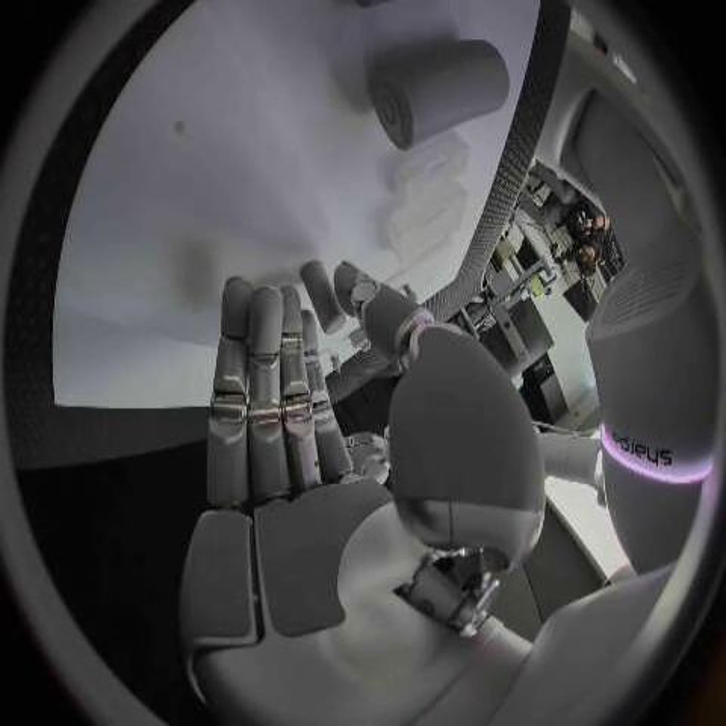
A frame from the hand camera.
Input: What's the distance from my viewpoint to the small grey peg @ (321,295)?
a: 0.025 meters
b: 0.113 meters
c: 0.053 meters
d: 0.242 meters
Output: b
Input: What's the camera depth reading for the surface at (477,266)?
a: 0.190 meters
b: 0.380 meters
Output: b
Input: Estimate depth: the surface at (431,214).
a: 0.275 meters
b: 0.568 meters
c: 0.133 meters
d: 1.175 meters
Output: c
Input: Tell me the distance from the viewpoint to the surface at (443,171).
a: 0.106 meters
b: 0.064 meters
Output: a
Input: The small grey peg @ (321,295) and the surface at (431,214): distance?
a: 0.055 meters
b: 0.099 meters
Output: b
